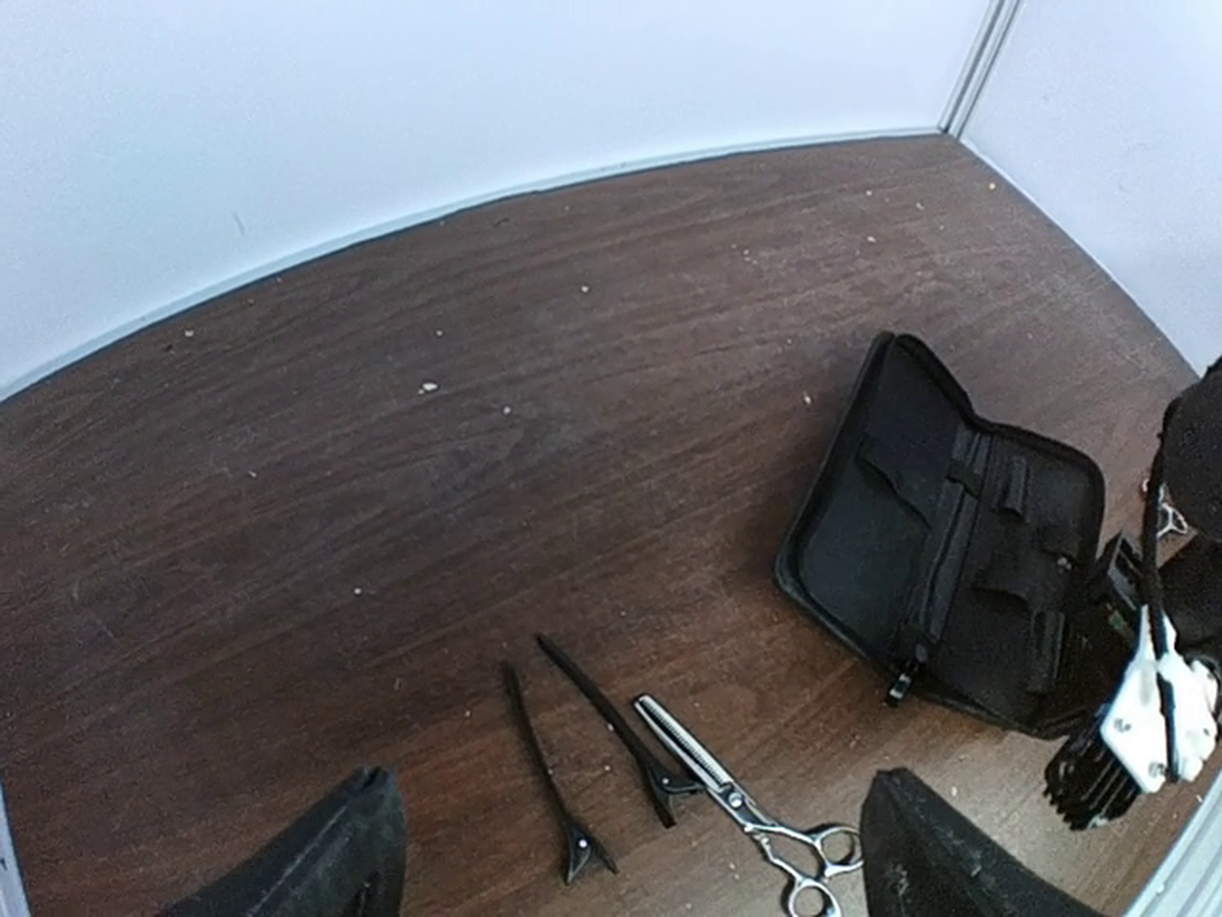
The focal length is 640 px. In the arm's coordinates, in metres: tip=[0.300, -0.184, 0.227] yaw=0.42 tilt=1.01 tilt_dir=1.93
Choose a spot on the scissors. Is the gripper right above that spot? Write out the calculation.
Scissors: at (808, 887)
Where the gripper would land: (586, 836)
Error right in the picture ≈ 0.111 m
Error up in the picture ≈ -0.030 m
Picture right, in the arm's axes = (cos(yaw), sin(yaw)) = (cos(0.42), sin(0.42)) = (0.913, 0.408)
Picture up, in the arm's axes = (-sin(yaw), cos(yaw)) = (-0.408, 0.913)
Move = error right · picture right + error up · picture up = 0.111 · (0.913, 0.408) + (-0.030) · (-0.408, 0.913) = (0.114, 0.018) m
New position = tip + move = (0.300, -0.184) + (0.114, 0.018) = (0.414, -0.166) m
Length of the move = √(0.114² + 0.018²) = 0.115 m
Lined up (within 0.02 m)? 0.115 ≥ 0.02, so no
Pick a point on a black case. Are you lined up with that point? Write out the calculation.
Black case: at (940, 545)
Where the gripper would land: (586, 836)
Error right in the picture ≈ 0.214 m
Error up in the picture ≈ 0.164 m
Picture right, in the arm's axes = (cos(yaw), sin(yaw)) = (cos(0.42), sin(0.42)) = (0.913, 0.408)
Picture up, in the arm's axes = (-sin(yaw), cos(yaw)) = (-0.408, 0.913)
Move = error right · picture right + error up · picture up = 0.214 · (0.913, 0.408) + 0.164 · (-0.408, 0.913) = (0.128, 0.237) m
New position = tip + move = (0.300, -0.184) + (0.128, 0.237) = (0.428, 0.053) m
Length of the move = √(0.128² + 0.237²) = 0.269 m
Lined up (within 0.02 m)? 0.269 ≥ 0.02, so no
